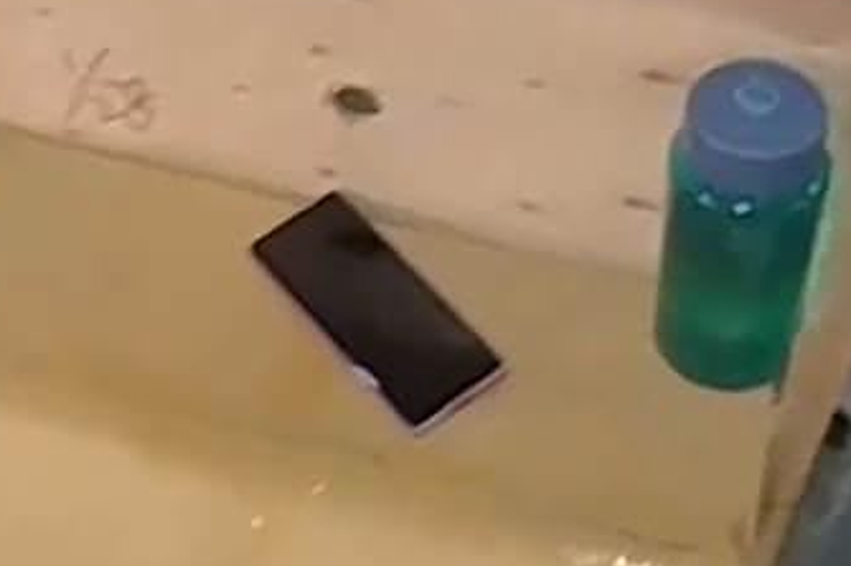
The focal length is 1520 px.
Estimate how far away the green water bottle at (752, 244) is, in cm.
81.9
